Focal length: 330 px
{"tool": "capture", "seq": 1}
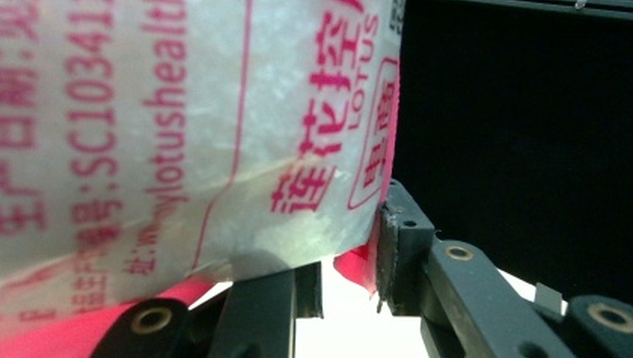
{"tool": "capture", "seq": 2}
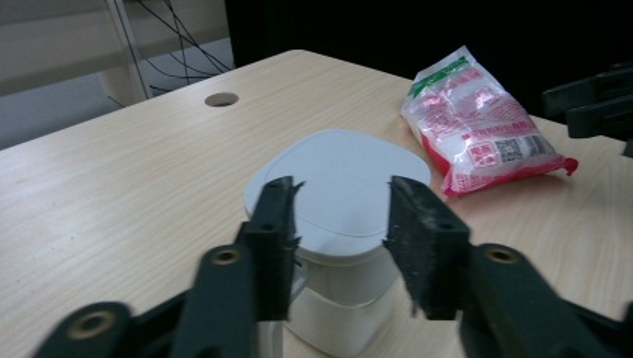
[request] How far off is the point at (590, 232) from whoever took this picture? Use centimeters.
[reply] 28
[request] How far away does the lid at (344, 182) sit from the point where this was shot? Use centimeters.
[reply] 16
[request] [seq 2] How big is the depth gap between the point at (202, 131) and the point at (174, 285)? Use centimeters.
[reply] 17
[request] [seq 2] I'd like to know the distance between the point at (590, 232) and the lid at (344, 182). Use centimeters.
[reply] 26
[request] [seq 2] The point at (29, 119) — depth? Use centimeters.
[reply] 159
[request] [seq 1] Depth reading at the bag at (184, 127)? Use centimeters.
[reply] 5
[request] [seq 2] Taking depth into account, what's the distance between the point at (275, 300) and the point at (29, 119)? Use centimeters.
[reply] 210
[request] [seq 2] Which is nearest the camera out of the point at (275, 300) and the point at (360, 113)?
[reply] point at (275, 300)
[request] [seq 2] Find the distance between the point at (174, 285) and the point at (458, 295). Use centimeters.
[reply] 21
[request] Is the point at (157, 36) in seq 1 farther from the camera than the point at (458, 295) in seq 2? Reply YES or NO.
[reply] NO
